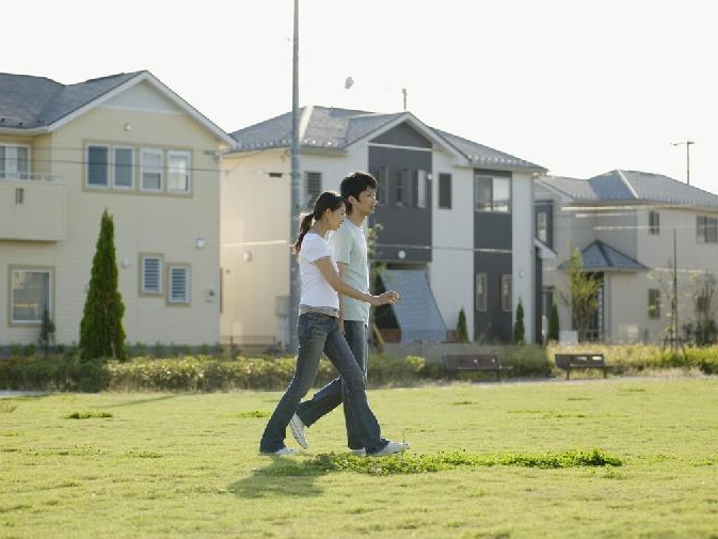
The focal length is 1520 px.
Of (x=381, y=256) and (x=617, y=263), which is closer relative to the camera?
(x=381, y=256)

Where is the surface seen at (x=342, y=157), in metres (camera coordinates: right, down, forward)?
(-0.53, -3.70, 50.26)

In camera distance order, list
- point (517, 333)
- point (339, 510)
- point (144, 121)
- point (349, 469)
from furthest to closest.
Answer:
point (517, 333) → point (144, 121) → point (349, 469) → point (339, 510)

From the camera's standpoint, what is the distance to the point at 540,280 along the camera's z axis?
57478mm

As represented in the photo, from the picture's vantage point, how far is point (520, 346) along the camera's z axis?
4397 centimetres

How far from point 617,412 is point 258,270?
1231 inches

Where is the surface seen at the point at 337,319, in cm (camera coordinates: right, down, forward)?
(-17, 39, 1193)

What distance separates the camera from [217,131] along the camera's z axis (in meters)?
45.6

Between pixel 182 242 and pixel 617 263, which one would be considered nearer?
pixel 182 242

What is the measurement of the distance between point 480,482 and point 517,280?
153ft

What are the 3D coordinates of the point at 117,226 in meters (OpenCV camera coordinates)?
(-6.94, -1.23, 43.81)

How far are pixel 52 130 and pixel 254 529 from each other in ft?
116

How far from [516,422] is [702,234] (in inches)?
2135

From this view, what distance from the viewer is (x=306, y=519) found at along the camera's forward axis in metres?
8.29

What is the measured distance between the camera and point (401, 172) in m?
51.9

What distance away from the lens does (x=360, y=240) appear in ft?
40.2

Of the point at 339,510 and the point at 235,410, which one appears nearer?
the point at 339,510

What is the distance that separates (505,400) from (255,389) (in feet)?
27.2

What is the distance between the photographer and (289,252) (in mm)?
47626

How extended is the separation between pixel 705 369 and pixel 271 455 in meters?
28.7

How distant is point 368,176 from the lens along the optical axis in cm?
1226

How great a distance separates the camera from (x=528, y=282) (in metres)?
56.5

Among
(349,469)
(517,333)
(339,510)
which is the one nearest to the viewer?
(339,510)
